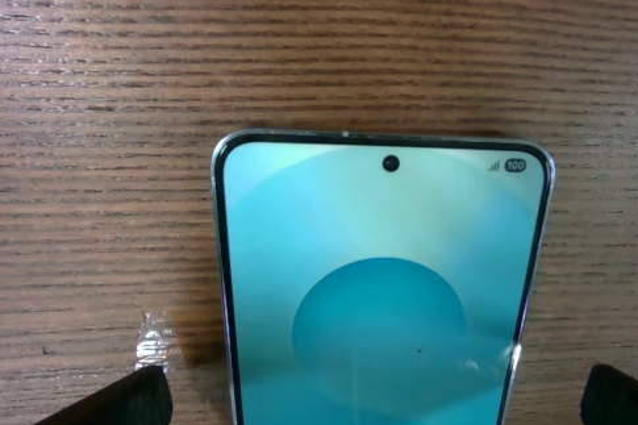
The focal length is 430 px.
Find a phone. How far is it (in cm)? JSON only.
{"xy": [380, 225], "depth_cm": 9.0}
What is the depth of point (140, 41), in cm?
8.0
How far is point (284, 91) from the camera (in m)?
0.087
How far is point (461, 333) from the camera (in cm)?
10.3
